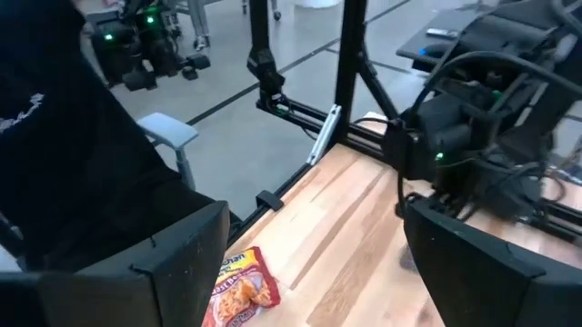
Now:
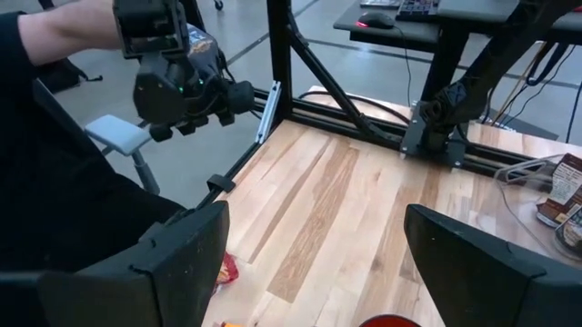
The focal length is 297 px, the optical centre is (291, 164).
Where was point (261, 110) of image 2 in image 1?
[316, 131]
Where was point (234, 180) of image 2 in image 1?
[282, 199]
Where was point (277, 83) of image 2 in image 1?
[337, 107]
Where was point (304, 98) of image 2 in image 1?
[360, 124]
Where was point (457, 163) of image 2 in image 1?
[525, 219]
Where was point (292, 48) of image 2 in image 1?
[358, 75]
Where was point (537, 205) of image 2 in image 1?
out of view
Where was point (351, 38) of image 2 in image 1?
[413, 66]
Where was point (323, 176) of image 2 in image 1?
[373, 209]
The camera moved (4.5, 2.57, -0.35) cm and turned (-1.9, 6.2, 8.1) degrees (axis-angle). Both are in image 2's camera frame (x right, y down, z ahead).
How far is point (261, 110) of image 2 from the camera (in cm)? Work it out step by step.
In image 1: (316, 131)
Lens distortion: small
Corrected for the turn = (316, 131) rotated by (1.9, -6.2, -8.1) degrees = (278, 120)
Shift in x = 278 - 261 = 17 px
Pixels from centre = 278 - 291 = -13 px
Depth = (focal length × move right - pixels from centre × move ahead) / shift = (297 × 4.5 - (-13) × (-0.35)) / 17 = (1336.5 - 4.55) / 17 = 1331.95 / 17 = 78.4 cm
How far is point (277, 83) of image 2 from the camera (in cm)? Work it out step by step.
In image 1: (337, 107)
Lens distortion: small
Corrected for the turn = (337, 107) rotated by (1.9, -6.2, -8.1) degrees = (296, 94)
Shift in x = 296 - 277 = 19 px
Pixels from centre = 296 - 291 = 5 px
Depth = (focal length × move right - pixels from centre × move ahead) / shift = (297 × 4.5 - 5 × (-0.35)) / 19 = (1336.5 - (-1.75)) / 19 = 1338.25 / 19 = 70.4 cm
